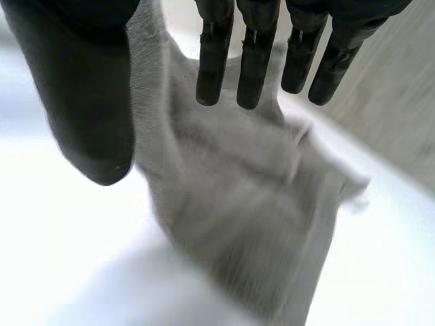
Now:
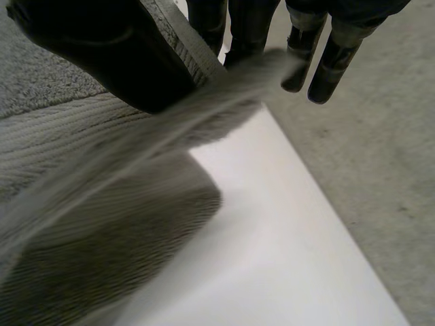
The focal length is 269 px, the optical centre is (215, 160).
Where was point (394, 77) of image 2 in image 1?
out of view
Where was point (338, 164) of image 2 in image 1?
out of view
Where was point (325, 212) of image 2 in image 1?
out of view
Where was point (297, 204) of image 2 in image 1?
out of view
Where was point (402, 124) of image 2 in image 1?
out of view
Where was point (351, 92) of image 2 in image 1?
out of view
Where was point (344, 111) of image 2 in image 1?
out of view
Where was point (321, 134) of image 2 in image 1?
[428, 149]
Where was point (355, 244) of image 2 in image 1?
out of view
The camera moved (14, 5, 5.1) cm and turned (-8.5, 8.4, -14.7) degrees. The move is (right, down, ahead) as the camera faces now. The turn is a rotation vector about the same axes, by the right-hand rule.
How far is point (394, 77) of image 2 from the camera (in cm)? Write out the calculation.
Same point in image 1: out of view, so can't triangulate
Estimated depth ≈ 48.1 cm
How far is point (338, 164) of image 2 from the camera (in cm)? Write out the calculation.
Same point in image 1: out of view, so can't triangulate
Estimated depth ≈ 54.9 cm
